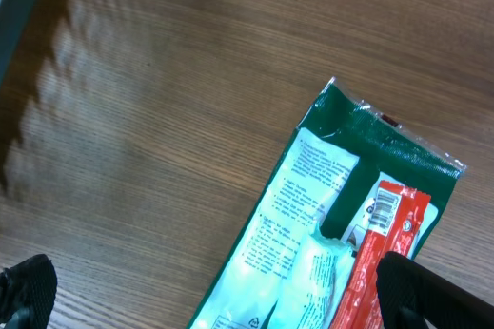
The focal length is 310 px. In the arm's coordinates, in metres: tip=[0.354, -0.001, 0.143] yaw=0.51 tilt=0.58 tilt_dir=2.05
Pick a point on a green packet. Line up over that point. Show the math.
Green packet: at (350, 150)
Spot straight below the gripper: (212, 228)
Gap right in the image ≈ 0.109 m
Gap up in the image ≈ 0.063 m
Image right, in the arm's axes = (cos(yaw), sin(yaw)) = (cos(0.51), sin(0.51)) = (0.873, 0.488)
Image up, in the arm's axes = (-sin(yaw), cos(yaw)) = (-0.488, 0.873)
Move = gap right × image right + gap up × image up = 0.109 × (0.873, 0.488) + 0.063 × (-0.488, 0.873) = (0.064, 0.108) m
New position = tip + move = (0.354, -0.001) + (0.064, 0.108) = (0.418, 0.107) m
Length of the move = √(0.064² + 0.108²) = 0.126 m
Lined up to begin with (within 0.02 m)? 0.126 ≥ 0.02, so no
